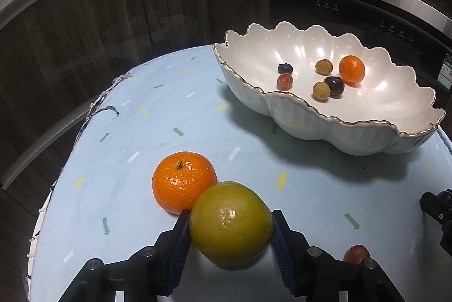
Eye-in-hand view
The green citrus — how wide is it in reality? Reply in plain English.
To grasp the green citrus, the gripper must open about 47 mm.

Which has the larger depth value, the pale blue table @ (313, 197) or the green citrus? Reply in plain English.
In terms of distance to the camera, between the pale blue table and the green citrus the larger belongs to the pale blue table.

